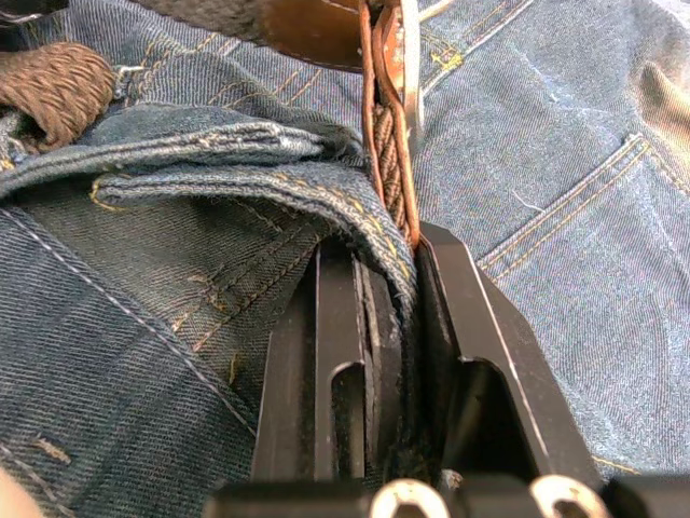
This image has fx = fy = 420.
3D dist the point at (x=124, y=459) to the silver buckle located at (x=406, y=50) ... 9.9 centimetres
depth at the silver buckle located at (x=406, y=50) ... 7.8 centimetres
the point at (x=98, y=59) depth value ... 11.6 centimetres
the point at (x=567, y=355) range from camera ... 12.5 centimetres
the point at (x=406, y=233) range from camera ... 7.5 centimetres
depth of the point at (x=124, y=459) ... 8.8 centimetres
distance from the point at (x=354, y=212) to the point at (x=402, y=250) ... 1.0 centimetres
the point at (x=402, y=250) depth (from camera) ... 7.2 centimetres
